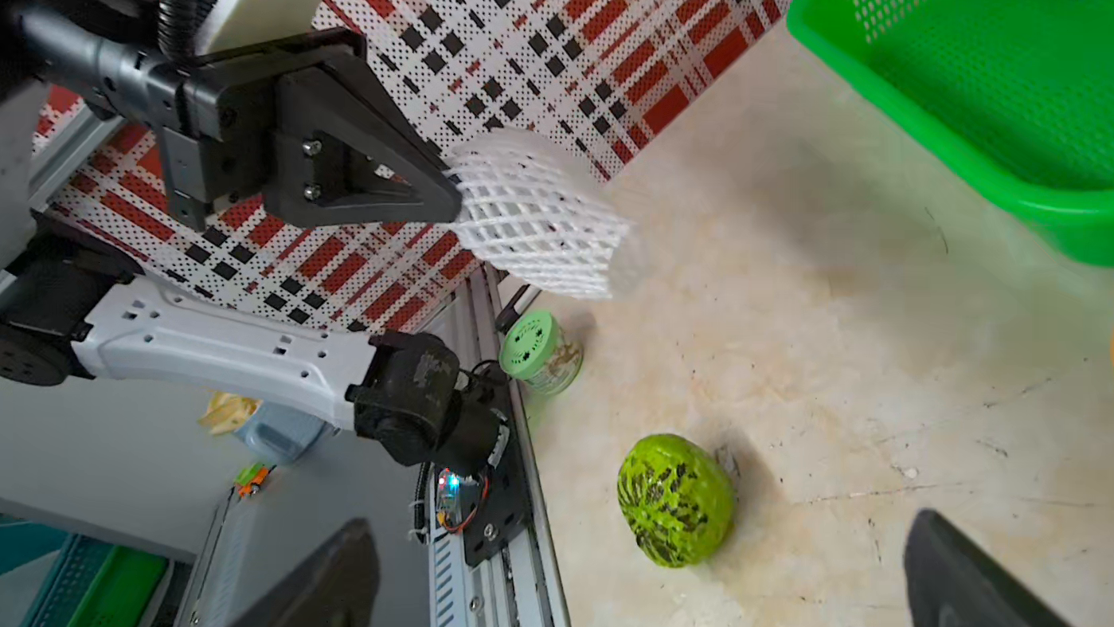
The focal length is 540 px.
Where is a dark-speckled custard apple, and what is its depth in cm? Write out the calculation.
Pixel: (674, 485)
Edges: (633, 533), (716, 462)
Apparent span = sqrt((716 - 633)^2 + (533 - 462)^2) = 109 px
Real span: about 6.6 cm
Depth = focal length * real span / apparent span = 540 * 6.6 / 109 = 32.7 cm
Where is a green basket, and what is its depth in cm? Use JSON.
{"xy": [107, 581], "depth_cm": 91.4}
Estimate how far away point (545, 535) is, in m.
0.442
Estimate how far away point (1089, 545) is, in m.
0.251
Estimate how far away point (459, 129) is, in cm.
69.9
